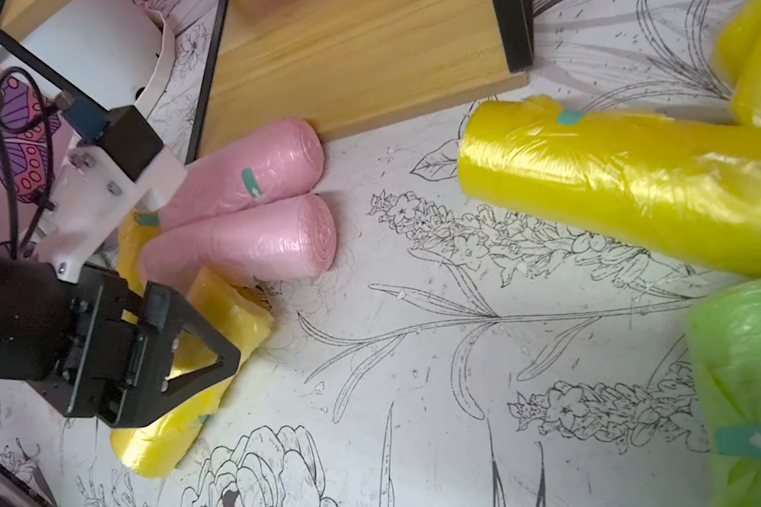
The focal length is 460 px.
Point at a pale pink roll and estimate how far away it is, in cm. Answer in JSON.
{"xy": [272, 242], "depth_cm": 29.4}
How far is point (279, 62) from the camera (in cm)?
39.5
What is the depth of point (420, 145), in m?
0.307
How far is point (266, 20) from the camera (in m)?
0.423
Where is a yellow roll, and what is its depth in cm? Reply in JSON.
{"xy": [714, 194], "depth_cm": 17.1}
